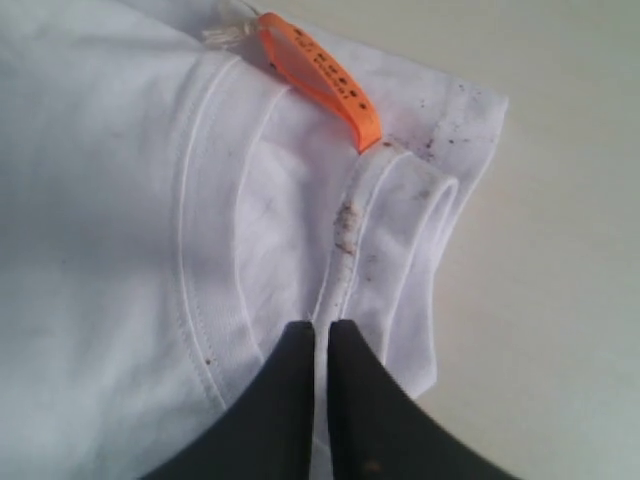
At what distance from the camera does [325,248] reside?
152 millimetres

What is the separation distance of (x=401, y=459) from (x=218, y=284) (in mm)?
100

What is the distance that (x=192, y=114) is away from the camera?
0.150 m

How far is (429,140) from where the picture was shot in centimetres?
16.4

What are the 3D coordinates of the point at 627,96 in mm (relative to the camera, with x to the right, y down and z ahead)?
(114, -46, 184)

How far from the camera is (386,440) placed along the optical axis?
0.070 m

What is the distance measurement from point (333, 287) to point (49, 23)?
11.9 centimetres

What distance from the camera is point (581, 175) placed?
182 millimetres

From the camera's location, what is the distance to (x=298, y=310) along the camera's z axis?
0.155 m

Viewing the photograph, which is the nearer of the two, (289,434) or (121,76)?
(289,434)

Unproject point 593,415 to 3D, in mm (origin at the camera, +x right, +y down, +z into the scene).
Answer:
(97, 69, 176)

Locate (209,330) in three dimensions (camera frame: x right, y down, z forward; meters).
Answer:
(-0.034, 0.034, 0.154)

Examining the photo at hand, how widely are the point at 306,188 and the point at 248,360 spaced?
57 millimetres

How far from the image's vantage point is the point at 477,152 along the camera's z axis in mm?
165

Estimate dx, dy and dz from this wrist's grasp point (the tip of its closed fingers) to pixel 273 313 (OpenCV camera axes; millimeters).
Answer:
(-16, -4, 36)

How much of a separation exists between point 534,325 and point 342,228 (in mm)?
83

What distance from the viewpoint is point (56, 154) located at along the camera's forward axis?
0.499 feet

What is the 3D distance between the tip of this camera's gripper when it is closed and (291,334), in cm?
1.7

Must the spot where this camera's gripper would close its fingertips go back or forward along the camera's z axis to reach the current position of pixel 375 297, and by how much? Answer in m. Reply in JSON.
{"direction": "forward", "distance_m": 0.028}

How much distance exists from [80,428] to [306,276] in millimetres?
82

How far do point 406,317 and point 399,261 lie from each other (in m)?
0.024

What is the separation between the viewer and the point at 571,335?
17.8 centimetres

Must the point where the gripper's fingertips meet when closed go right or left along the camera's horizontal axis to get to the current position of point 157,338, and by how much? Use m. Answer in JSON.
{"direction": "left", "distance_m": 0.051}

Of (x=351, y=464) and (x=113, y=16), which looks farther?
(x=113, y=16)

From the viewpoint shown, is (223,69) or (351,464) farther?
(223,69)
